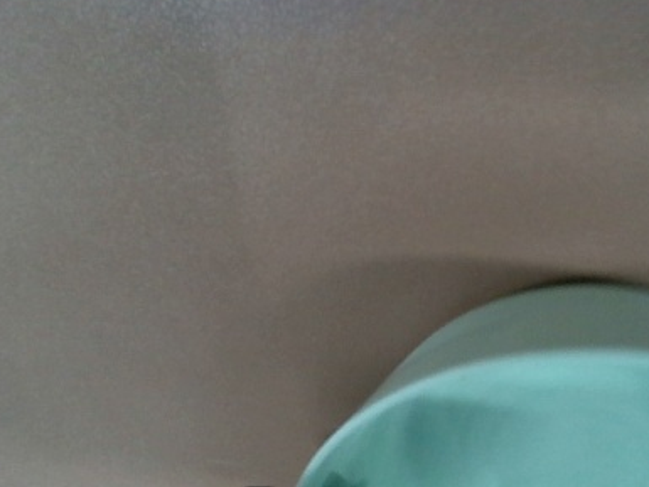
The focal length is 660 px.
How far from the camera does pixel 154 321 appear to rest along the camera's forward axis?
17.4cm

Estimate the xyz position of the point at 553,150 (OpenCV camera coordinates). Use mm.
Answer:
(44, -18, 126)

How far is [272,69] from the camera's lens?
13.7 cm

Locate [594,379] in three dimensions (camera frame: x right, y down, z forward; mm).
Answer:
(58, 29, 136)

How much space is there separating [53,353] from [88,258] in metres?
0.038

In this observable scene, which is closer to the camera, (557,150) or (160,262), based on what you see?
(557,150)

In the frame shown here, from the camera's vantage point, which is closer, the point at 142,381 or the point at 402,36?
the point at 402,36

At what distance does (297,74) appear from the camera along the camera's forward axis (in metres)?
0.136

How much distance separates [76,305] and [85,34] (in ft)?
0.238

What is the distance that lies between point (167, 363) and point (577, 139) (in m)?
0.119

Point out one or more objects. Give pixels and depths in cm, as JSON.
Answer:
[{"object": "bowl", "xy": [621, 469], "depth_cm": 14.3}]

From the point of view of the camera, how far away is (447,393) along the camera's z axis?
5.75 inches

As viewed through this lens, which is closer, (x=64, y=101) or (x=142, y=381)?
(x=64, y=101)

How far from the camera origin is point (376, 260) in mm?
147

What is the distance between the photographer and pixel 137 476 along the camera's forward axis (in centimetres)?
20.4

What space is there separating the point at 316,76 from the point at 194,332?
75 mm

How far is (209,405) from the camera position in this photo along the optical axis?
18.1 centimetres

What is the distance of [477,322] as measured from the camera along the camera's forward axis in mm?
130
